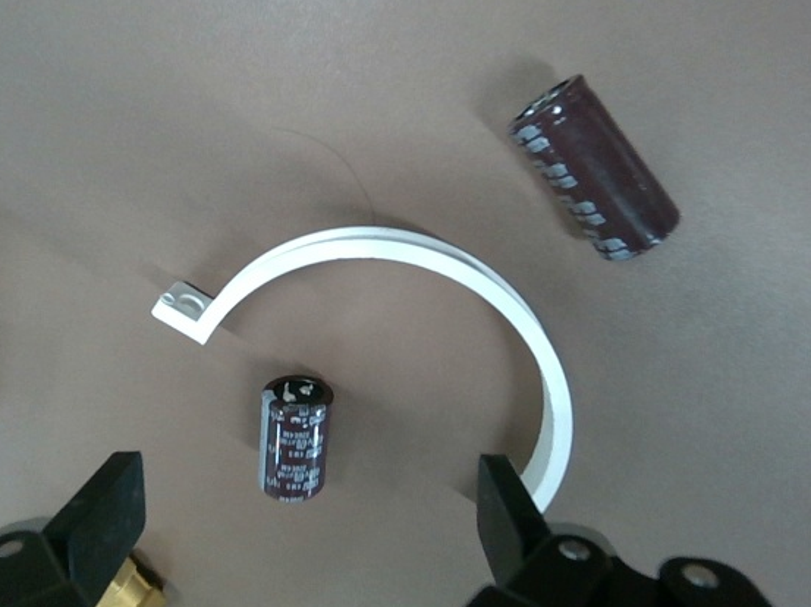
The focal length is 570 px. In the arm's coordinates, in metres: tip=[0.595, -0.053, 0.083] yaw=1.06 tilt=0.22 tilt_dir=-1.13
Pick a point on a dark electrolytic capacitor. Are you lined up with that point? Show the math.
Dark electrolytic capacitor: at (571, 138)
Going straight down, the gripper lands at: (348, 357)
Gap right in the picture ~ 0.080 m
Gap up in the picture ~ 0.094 m
Picture right, in the arm's axes = (cos(yaw), sin(yaw)) = (cos(1.06), sin(1.06)) = (0.489, 0.872)
Picture up, in the arm's axes = (-sin(yaw), cos(yaw)) = (-0.872, 0.489)
Move = gap right * picture right + gap up * picture up = 0.080 * (0.489, 0.872) + 0.094 * (-0.872, 0.489) = (-0.043, 0.116) m
New position = tip + move = (0.595, -0.053) + (-0.043, 0.116) = (0.552, 0.063) m
Distance to move = sqrt((-0.043)**2 + 0.116**2) = 0.124 m
Lined up (within 0.02 m)? 0.124 >= 0.02, so no
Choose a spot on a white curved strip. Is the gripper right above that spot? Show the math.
White curved strip: at (189, 311)
Going straight down, the gripper lands at: (348, 357)
Gap right in the picture ~ -0.063 m
Gap up in the picture ~ 0.027 m
Picture right, in the arm's axes = (cos(yaw), sin(yaw)) = (cos(1.06), sin(1.06)) = (0.489, 0.872)
Picture up, in the arm's axes = (-sin(yaw), cos(yaw)) = (-0.872, 0.489)
Move = gap right * picture right + gap up * picture up = -0.063 * (0.489, 0.872) + 0.027 * (-0.872, 0.489) = (-0.054, -0.042) m
New position = tip + move = (0.595, -0.053) + (-0.054, -0.042) = (0.541, -0.095) m
Distance to move = sqrt((-0.054)**2 + (-0.042)**2) = 0.068 m
Lined up (within 0.02 m)? 0.068 >= 0.02, so no
